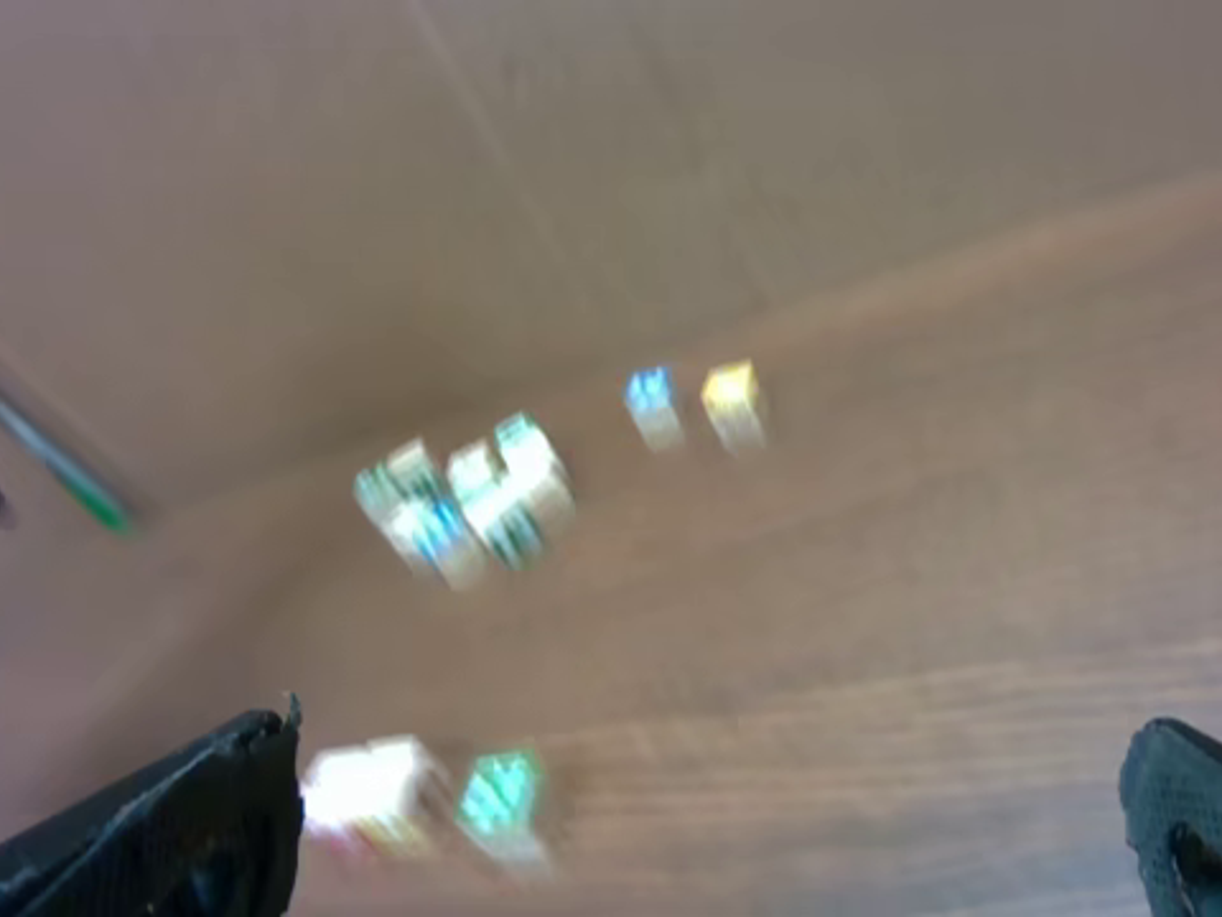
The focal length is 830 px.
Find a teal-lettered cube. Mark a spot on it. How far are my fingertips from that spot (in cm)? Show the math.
Where the fingertips would meet: at (729, 758), depth ≈ 9.5 cm
Teal-lettered cube: at (497, 813), depth ≈ 35.0 cm
Ahead = object depth - fingertip depth = 35.0 - 9.5 = 25.5 cm
Right of the fingertips ≈ -9.9 cm
Down from the fingertips ≈ 11.8 cm
Straight-line distance = √(ahead² + right² + down²) = √(25.5² + (-9.9)² + 11.8²) = 29.8 cm
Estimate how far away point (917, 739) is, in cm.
29.9
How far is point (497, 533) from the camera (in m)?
0.510
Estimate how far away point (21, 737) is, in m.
0.605
